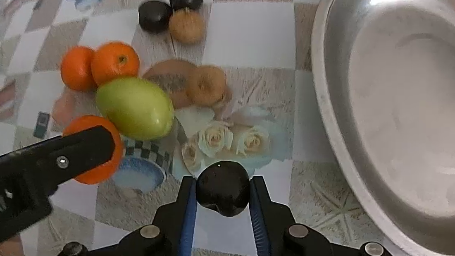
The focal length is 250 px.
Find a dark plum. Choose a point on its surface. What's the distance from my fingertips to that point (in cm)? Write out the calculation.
Where the fingertips would meet: at (221, 189), depth ≈ 12.9 cm
Dark plum: at (223, 189), depth ≈ 11.3 cm
Ahead = object depth − fingertip depth = 11.3 − 12.9 = -1.6 cm
Right of the fingertips ≈ 0.0 cm
Down from the fingertips ≈ -0.5 cm
Distance = √(ahead² + right² + down²) = √((-1.6)² + 0.0² + (-0.5)²) = 1.7 cm
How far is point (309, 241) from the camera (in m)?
0.072
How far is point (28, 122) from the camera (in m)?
0.201
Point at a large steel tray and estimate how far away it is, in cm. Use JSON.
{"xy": [427, 104], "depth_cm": 13.9}
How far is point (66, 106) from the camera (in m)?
0.195
